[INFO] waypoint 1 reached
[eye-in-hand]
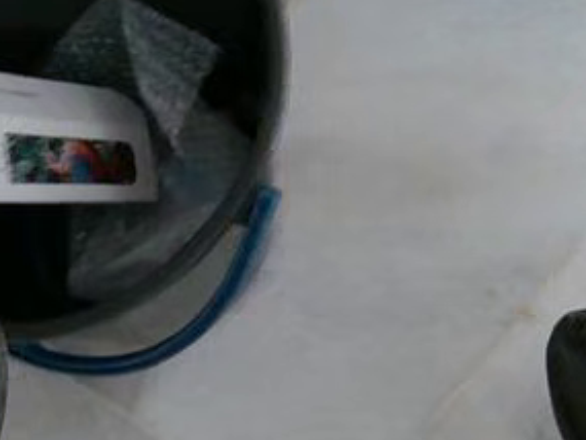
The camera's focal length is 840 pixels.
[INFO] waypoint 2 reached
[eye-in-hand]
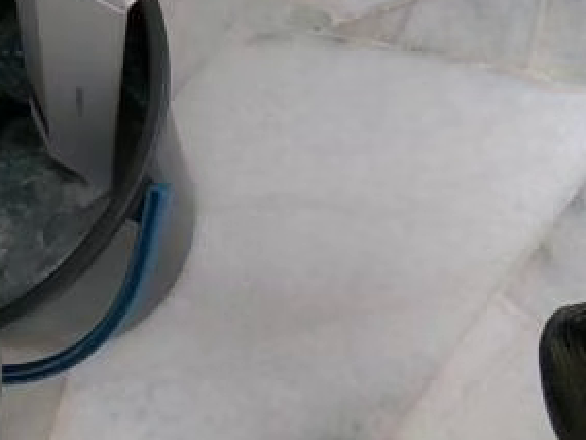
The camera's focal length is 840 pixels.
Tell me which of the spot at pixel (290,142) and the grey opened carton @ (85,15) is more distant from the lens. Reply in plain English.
Between the grey opened carton @ (85,15) and the spot at pixel (290,142), the one that lies farther from the camera is the spot at pixel (290,142).
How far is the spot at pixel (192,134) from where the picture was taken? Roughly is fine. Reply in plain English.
Relative to the camera, the spot at pixel (192,134) sits at a depth of 69 centimetres.
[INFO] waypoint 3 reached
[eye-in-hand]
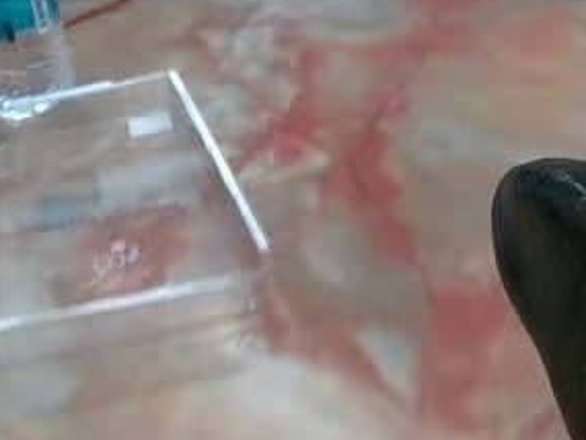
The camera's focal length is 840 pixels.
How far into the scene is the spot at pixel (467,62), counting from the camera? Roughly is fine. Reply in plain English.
In this image, the depth of the spot at pixel (467,62) is roughly 38 centimetres.
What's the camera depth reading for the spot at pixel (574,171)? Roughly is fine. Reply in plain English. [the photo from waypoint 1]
The distance between the lens and the spot at pixel (574,171) is 67 centimetres.
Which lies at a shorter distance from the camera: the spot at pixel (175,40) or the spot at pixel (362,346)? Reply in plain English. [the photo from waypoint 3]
Of the spot at pixel (175,40) and the spot at pixel (362,346), the lower depth value goes to the spot at pixel (362,346).
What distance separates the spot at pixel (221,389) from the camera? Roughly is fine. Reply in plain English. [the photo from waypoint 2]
The range from the camera to the spot at pixel (221,389) is 64 centimetres.
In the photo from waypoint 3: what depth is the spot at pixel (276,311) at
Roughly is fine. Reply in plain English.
From the lens, the spot at pixel (276,311) is about 23 centimetres away.
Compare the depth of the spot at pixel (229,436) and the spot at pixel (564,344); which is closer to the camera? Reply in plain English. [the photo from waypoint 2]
Between the spot at pixel (229,436) and the spot at pixel (564,344), the lens is nearest to the spot at pixel (564,344).
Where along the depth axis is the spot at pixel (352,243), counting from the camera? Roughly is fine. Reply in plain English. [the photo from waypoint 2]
The estimated depth of the spot at pixel (352,243) from the camera is 66 centimetres.
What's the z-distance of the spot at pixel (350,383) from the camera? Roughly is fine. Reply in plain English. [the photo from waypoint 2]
Relative to the camera, the spot at pixel (350,383) sits at a depth of 63 centimetres.
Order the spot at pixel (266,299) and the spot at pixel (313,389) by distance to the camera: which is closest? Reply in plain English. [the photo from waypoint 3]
Between the spot at pixel (313,389) and the spot at pixel (266,299), the nearer to the camera turns out to be the spot at pixel (313,389).
